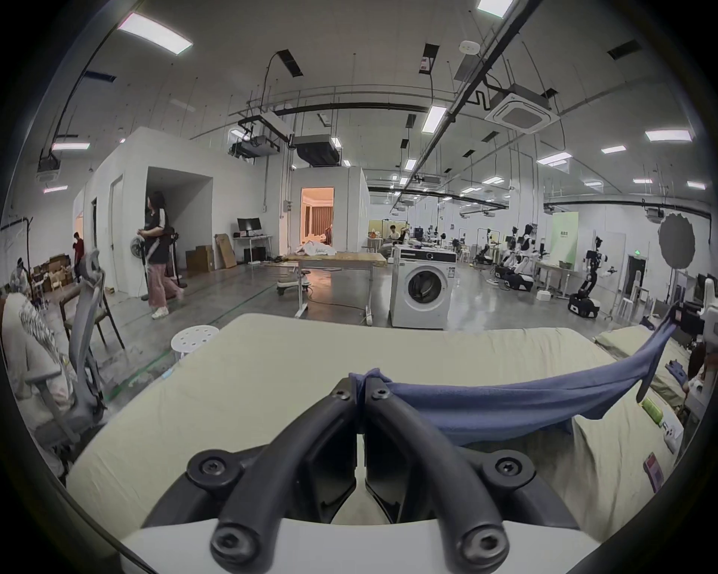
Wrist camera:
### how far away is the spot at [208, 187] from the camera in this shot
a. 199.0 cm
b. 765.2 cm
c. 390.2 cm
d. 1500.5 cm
c

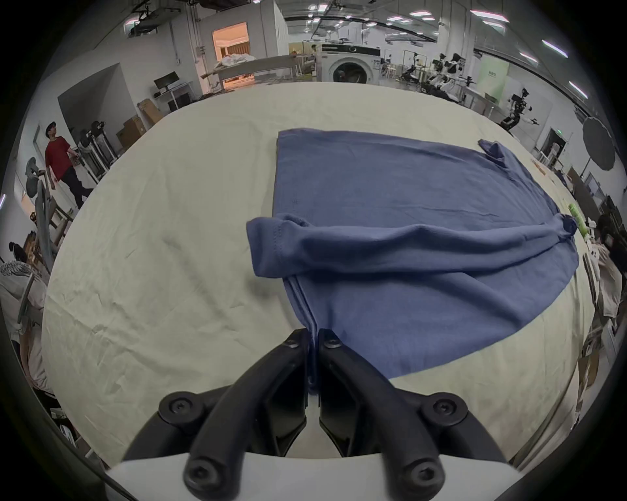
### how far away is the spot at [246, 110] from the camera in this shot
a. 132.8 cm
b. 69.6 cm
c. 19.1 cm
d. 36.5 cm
d

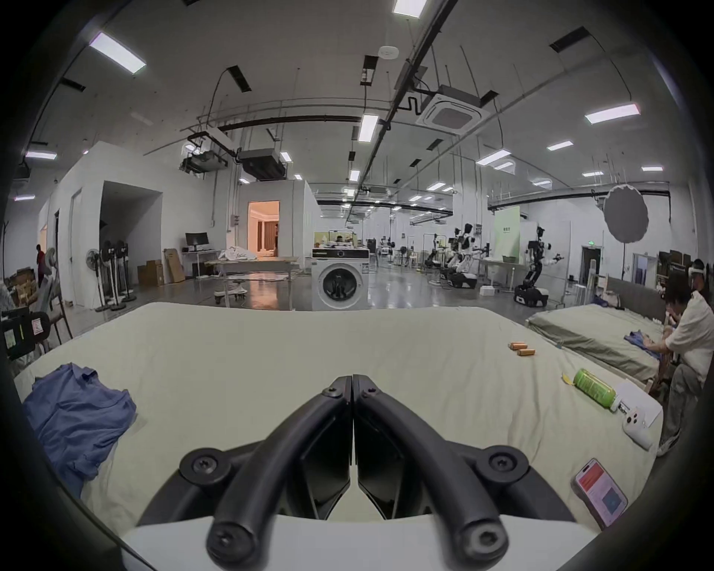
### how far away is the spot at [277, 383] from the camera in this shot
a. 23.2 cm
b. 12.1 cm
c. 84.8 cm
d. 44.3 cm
d

